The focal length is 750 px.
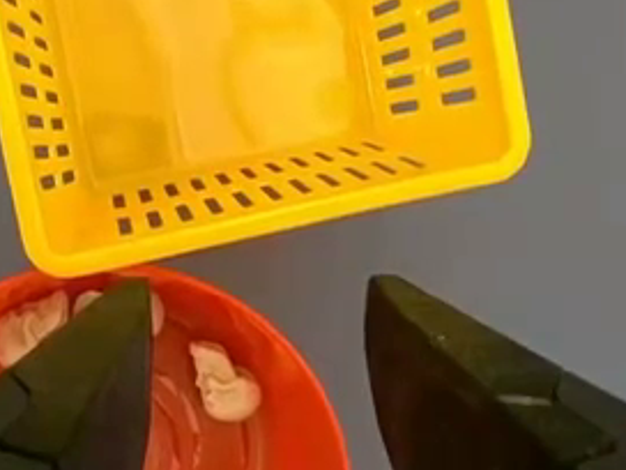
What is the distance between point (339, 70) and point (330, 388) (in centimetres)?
9.3

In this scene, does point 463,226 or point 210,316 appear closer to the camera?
point 210,316

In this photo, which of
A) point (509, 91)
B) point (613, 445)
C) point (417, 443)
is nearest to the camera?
point (613, 445)

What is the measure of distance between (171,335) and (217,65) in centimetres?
7.7

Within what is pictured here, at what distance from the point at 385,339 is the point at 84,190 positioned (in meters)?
0.112

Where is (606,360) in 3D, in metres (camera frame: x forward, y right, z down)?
(0.246, 0.087, 0.038)

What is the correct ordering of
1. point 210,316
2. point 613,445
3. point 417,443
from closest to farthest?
point 613,445 → point 417,443 → point 210,316

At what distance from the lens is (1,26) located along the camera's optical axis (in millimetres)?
143

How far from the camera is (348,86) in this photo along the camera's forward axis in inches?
8.57

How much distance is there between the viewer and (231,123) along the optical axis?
21.0cm

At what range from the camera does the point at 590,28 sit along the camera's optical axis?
0.238 meters

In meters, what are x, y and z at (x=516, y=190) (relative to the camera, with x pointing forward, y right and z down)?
(0.235, 0.059, -0.014)

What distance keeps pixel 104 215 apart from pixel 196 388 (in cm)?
6.1

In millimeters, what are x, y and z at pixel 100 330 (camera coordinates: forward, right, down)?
(82, -24, 11)

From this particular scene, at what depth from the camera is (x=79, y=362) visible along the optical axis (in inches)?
2.89

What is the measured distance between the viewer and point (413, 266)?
9.01 inches

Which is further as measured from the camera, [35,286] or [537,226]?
[537,226]

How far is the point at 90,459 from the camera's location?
0.213ft

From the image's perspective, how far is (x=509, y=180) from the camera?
0.770 feet

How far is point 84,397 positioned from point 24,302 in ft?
0.436

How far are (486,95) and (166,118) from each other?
0.278ft

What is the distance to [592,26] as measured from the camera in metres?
0.238
